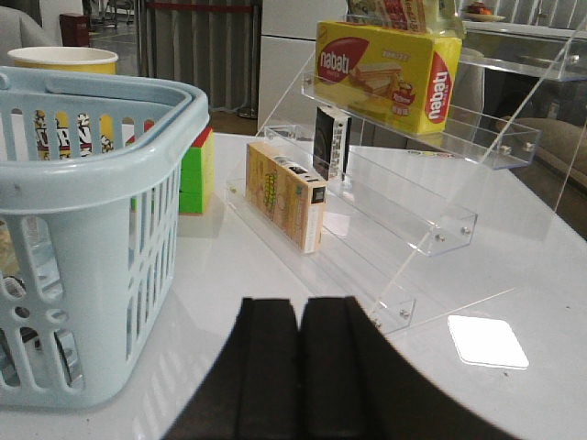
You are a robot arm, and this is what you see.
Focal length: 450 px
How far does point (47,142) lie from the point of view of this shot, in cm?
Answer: 40.6
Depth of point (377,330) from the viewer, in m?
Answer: 0.095
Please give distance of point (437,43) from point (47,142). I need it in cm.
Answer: 36.0
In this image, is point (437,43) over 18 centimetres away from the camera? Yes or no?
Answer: yes
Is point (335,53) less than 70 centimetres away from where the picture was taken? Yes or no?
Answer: yes
